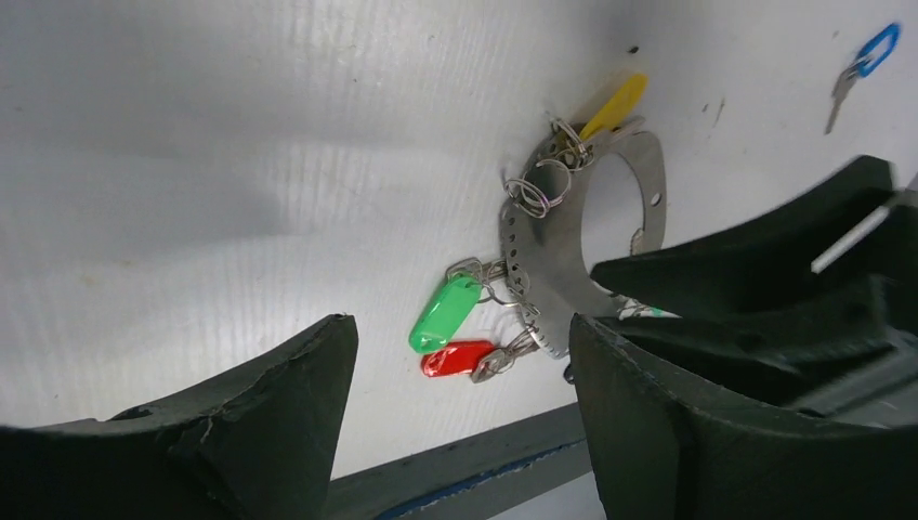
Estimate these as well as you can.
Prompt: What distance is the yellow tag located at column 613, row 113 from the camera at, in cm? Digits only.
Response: 22.7

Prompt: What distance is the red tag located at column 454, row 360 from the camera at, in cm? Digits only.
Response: 26.0

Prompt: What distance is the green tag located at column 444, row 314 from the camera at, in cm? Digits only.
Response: 23.3

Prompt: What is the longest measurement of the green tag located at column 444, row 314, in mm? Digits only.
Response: 48

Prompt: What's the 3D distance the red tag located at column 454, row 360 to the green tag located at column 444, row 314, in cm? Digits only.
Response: 3.8

